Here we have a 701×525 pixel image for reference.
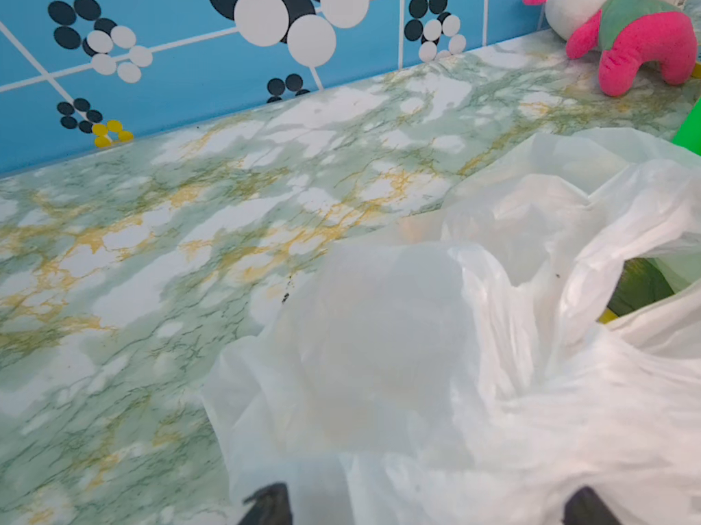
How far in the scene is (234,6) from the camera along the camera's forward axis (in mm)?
484

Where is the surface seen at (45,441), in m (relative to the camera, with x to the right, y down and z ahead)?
(-0.186, 0.104, 0.330)

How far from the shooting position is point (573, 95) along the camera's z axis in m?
0.457

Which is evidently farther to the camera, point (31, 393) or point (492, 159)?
point (492, 159)

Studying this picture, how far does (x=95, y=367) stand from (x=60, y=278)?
9.8cm

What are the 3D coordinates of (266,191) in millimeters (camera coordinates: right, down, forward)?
(-72, -63, 439)

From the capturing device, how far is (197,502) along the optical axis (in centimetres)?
28.9

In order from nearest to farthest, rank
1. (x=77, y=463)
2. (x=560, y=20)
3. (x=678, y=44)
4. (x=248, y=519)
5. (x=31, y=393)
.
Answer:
(x=248, y=519)
(x=77, y=463)
(x=31, y=393)
(x=678, y=44)
(x=560, y=20)

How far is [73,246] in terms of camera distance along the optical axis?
433mm

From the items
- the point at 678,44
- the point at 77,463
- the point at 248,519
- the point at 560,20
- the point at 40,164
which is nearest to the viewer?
the point at 248,519

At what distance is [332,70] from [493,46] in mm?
197

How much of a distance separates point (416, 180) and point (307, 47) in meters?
0.221

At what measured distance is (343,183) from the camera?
0.430 m

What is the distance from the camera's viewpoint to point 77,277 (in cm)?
41.0

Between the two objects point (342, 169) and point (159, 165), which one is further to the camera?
point (159, 165)

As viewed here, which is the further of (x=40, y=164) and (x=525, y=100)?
(x=40, y=164)

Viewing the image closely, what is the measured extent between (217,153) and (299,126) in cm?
8.5

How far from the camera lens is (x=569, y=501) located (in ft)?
0.274

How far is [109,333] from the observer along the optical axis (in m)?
0.372

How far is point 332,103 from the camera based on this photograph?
1.671 feet

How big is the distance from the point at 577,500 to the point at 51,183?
0.532 meters

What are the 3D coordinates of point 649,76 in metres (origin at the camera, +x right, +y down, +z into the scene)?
(0.332, -0.193, 0.457)

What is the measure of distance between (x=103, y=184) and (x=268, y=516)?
460 millimetres
